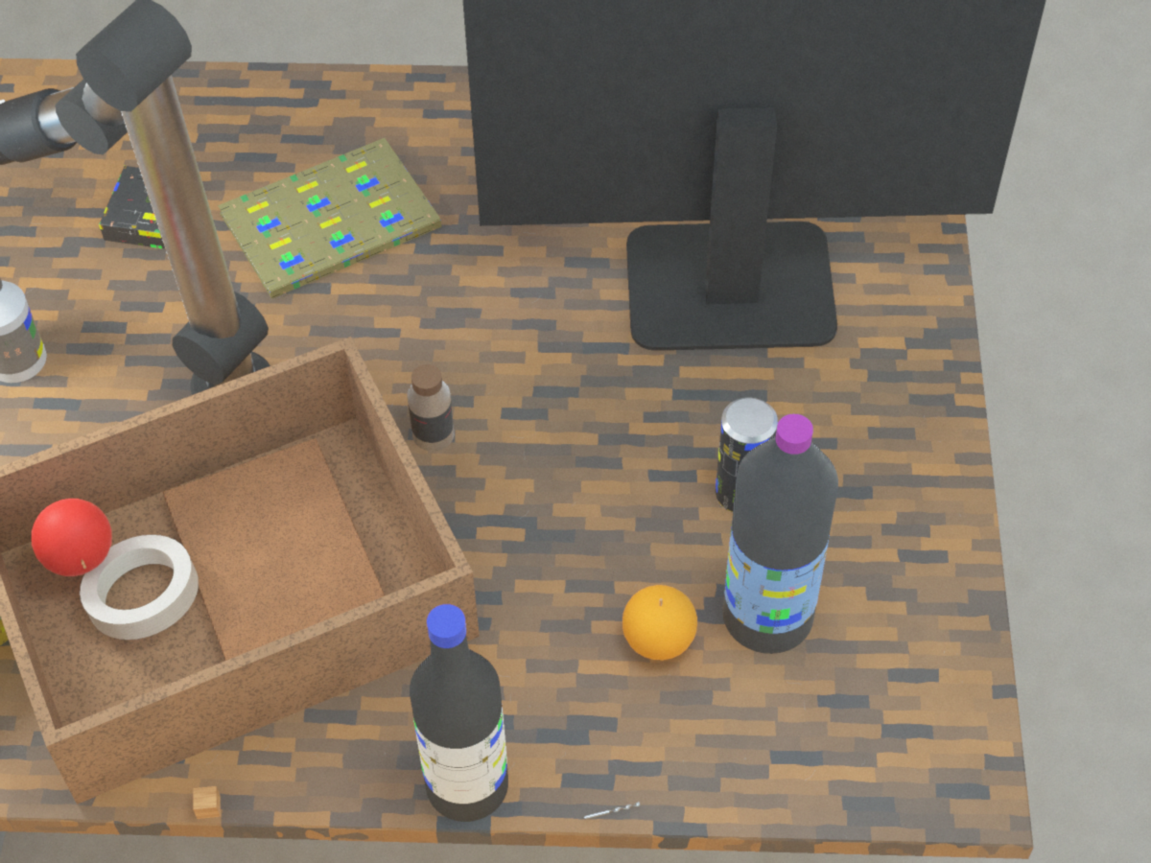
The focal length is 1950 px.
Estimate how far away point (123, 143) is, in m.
2.239
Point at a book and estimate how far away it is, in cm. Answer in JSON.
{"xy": [329, 217], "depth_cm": 215.5}
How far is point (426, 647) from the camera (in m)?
1.837
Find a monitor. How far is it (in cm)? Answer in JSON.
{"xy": [740, 138], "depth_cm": 187.4}
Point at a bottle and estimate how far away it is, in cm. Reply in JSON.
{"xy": [430, 408], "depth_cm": 193.1}
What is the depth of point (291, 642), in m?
1.728
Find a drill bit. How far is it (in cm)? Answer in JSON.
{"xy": [609, 811], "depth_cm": 175.8}
